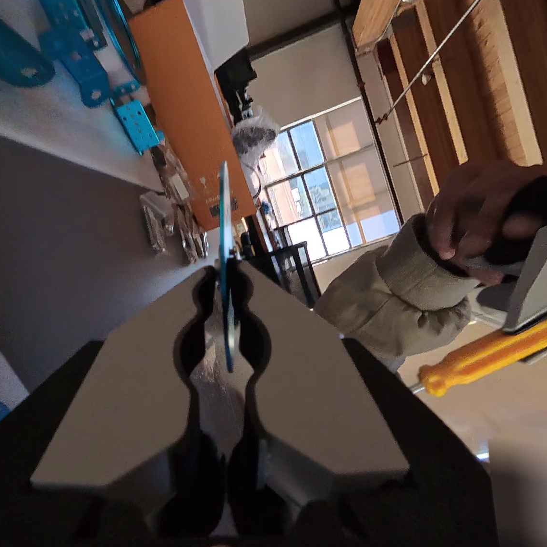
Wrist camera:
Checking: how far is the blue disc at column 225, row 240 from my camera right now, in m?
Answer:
0.130
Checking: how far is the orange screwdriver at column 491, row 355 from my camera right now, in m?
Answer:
0.208
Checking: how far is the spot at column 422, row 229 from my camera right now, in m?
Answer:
0.389
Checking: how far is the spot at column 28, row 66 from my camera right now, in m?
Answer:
0.182
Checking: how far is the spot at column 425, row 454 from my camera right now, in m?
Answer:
0.070
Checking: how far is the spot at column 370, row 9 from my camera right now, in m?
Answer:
5.266
